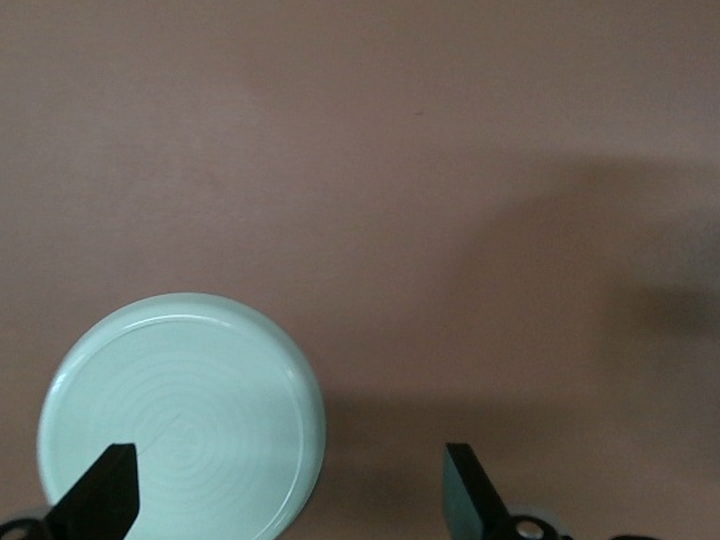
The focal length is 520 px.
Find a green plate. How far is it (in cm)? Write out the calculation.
Position in the image: (180, 428)
Opposite edges: (82, 338), (285, 529)
Size in the image = sqrt((285 - 82)**2 + (529 - 338)**2) = 279 px
Real size ~ 17.4 cm
Distance from the camera = focal length * real size / size in the image = 520 * 17.4 / 279 = 32.4 cm
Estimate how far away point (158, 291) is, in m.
0.342
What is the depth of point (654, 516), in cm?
35.6
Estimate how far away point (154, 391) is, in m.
0.315
